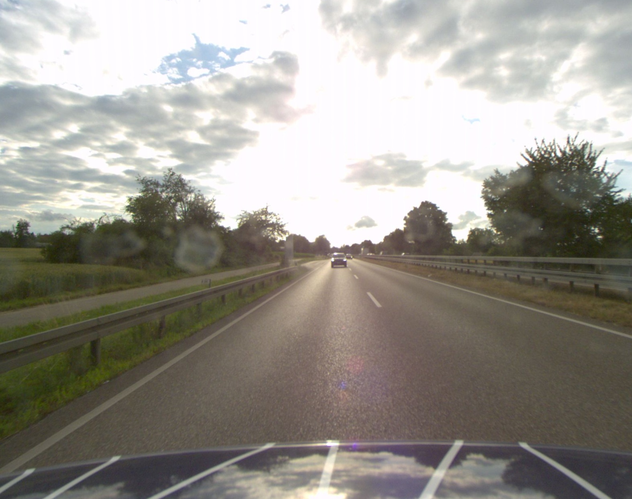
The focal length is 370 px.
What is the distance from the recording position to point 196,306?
899cm

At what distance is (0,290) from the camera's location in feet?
45.4

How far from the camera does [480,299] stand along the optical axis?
37.2ft

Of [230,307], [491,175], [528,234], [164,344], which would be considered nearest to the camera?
[164,344]

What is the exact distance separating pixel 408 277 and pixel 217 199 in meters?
25.9

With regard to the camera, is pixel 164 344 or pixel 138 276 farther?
pixel 138 276

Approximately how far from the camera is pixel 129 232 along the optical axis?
26.7 m

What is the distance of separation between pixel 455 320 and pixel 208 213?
34.6 meters

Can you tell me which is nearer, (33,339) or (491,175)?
(33,339)

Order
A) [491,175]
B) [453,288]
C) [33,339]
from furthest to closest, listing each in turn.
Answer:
[491,175]
[453,288]
[33,339]

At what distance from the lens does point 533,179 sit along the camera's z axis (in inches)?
1193

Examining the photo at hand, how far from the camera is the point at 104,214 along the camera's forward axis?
32.1 meters

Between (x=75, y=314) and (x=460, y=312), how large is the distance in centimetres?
1229

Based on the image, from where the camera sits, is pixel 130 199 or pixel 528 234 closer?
pixel 130 199

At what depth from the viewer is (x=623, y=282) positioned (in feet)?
32.0

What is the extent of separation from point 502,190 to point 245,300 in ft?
118

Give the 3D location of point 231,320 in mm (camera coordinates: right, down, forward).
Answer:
(-2153, 1849, 9609)

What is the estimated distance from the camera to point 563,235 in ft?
97.4

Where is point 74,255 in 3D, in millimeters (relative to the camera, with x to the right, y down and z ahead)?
(-15952, 436, 25246)

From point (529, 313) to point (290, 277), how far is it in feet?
60.1

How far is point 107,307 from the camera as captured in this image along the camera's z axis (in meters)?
14.0

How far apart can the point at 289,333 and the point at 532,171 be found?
32.2m

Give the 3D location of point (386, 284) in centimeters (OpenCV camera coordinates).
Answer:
(358, 175, 1805)
